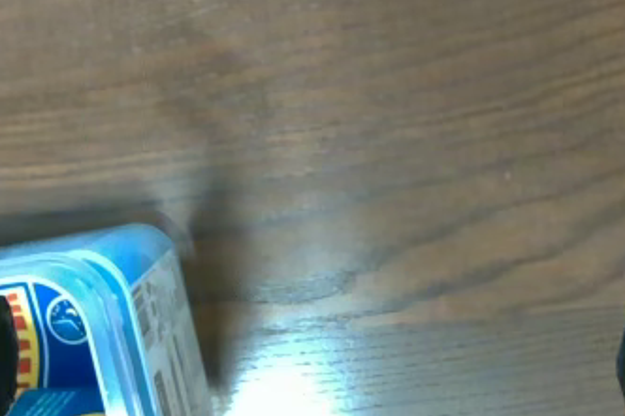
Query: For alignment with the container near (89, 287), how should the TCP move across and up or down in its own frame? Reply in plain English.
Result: Go 7.0 centimeters left and 5.1 centimeters down.
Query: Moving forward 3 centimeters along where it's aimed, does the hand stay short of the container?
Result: Yes.
